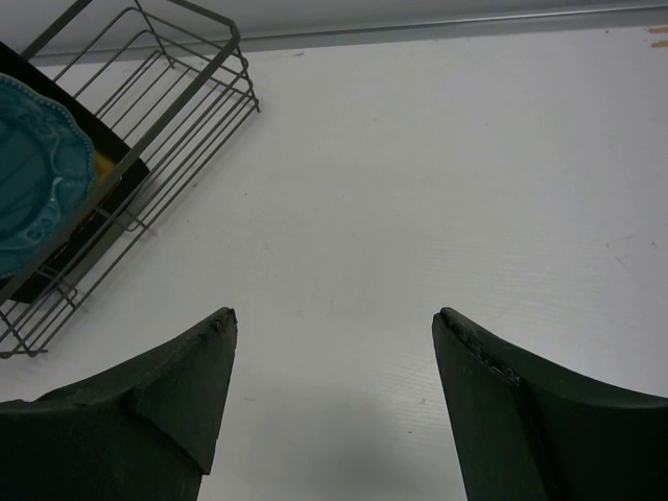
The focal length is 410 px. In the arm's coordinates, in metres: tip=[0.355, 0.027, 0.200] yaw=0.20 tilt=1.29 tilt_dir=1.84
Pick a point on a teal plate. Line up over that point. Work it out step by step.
Teal plate: at (47, 169)
Spot straight below the gripper: (400, 387)
Error right in the picture: about -0.293 m
Error up in the picture: about 0.187 m
Picture right, in the arm's axes = (cos(yaw), sin(yaw)) = (cos(0.20), sin(0.20)) = (0.980, 0.199)
Picture up, in the arm's axes = (-sin(yaw), cos(yaw)) = (-0.199, 0.980)
Move = error right * picture right + error up * picture up = -0.293 * (0.980, 0.199) + 0.187 * (-0.199, 0.980) = (-0.324, 0.125) m
New position = tip + move = (0.355, 0.027) + (-0.324, 0.125) = (0.031, 0.152) m
Length of the move = sqrt((-0.324)^2 + 0.125^2) = 0.347 m
Lined up before moving (within 0.02 m)? 0.347 >= 0.02, so no
